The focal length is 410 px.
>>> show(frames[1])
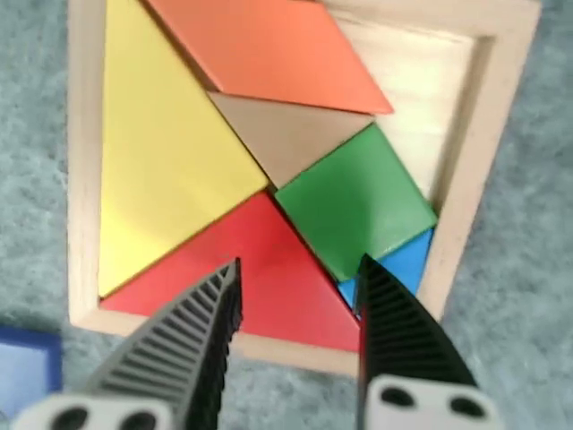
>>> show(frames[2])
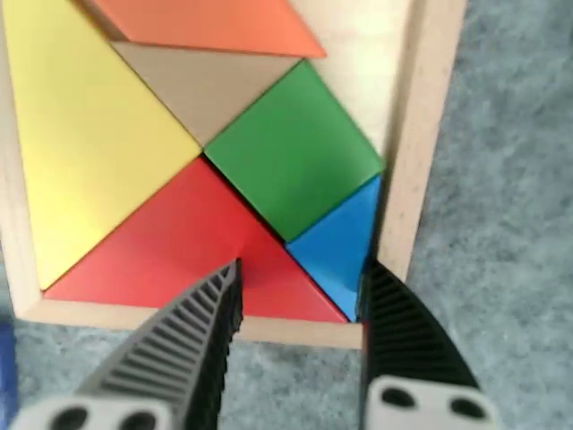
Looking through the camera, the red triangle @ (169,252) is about 10.9 cm away.
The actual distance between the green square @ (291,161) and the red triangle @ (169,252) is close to 4.1 cm.
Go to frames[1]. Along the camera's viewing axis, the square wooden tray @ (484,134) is 10.3 cm out.
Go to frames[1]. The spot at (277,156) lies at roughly 10.7 cm from the camera.
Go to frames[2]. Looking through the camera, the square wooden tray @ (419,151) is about 10.0 cm away.
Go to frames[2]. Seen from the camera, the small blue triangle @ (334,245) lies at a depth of 10.9 cm.
